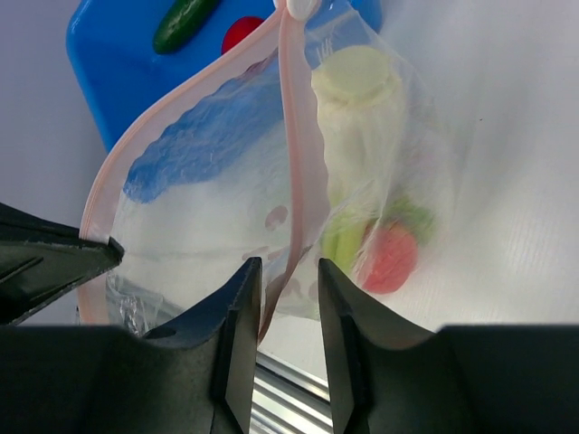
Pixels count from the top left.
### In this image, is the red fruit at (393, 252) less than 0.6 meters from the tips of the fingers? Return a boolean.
true

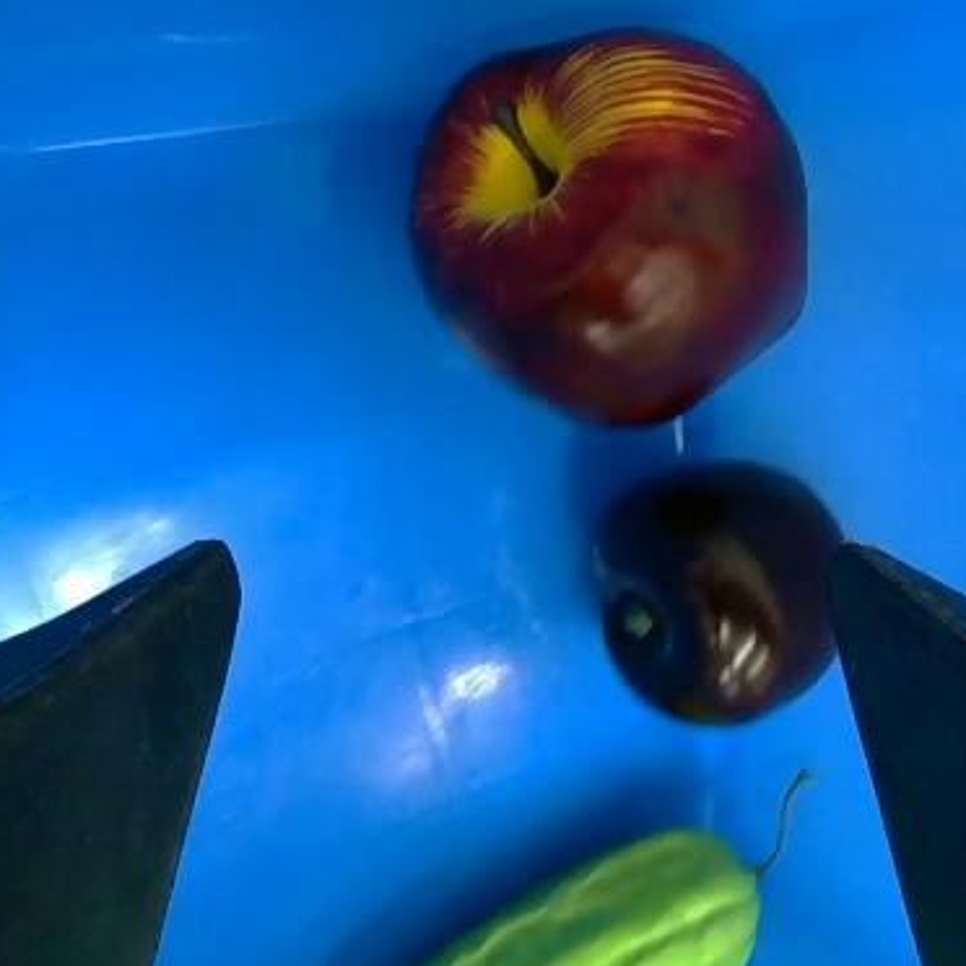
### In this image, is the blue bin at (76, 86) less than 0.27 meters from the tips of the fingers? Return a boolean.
true

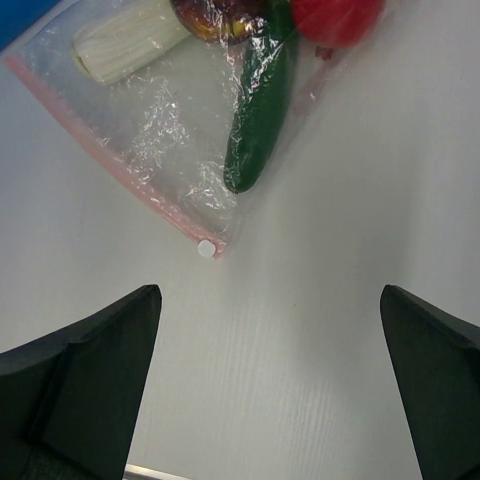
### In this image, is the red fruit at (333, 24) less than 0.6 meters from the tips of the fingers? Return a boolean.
true

